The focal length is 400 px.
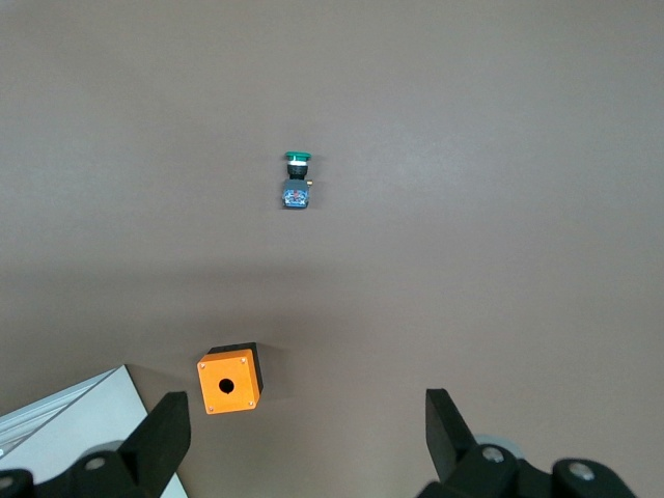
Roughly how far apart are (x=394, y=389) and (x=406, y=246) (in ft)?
0.75

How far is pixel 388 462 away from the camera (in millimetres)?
646

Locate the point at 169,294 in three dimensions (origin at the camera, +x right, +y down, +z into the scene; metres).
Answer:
(-0.255, 0.067, 0.620)

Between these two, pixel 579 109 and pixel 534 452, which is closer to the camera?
pixel 579 109

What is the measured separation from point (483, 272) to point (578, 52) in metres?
0.34

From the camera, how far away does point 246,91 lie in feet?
1.92

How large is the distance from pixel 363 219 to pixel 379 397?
283 millimetres

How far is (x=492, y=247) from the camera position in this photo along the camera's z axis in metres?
0.60

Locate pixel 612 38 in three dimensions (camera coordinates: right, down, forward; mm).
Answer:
(396, -302, 567)

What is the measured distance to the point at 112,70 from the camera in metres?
0.58

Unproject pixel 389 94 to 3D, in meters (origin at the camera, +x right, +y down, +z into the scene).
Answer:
(0.080, -0.226, 0.582)

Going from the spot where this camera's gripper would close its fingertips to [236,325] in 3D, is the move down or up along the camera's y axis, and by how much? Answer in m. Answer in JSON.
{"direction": "down", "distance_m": 0.056}

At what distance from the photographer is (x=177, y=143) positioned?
594 mm

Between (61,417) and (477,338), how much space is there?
22.30 inches

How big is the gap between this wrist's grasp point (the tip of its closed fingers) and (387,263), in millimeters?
457

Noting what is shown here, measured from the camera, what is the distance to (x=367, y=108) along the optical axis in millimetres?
584

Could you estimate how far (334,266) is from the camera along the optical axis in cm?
61.1

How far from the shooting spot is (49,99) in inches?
23.15

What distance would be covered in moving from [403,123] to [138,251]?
443 millimetres

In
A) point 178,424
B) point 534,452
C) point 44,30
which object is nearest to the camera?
point 178,424

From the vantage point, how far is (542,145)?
0.59 metres

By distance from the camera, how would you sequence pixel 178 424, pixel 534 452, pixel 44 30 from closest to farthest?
pixel 178 424
pixel 44 30
pixel 534 452

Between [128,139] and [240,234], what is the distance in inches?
8.58

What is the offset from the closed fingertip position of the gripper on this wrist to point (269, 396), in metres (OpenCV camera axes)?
(-0.093, 0.173, 0.473)

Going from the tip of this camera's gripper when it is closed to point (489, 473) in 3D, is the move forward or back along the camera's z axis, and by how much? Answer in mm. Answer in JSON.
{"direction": "back", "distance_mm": 67}

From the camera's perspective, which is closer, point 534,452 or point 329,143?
point 329,143

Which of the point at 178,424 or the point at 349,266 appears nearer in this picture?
the point at 178,424
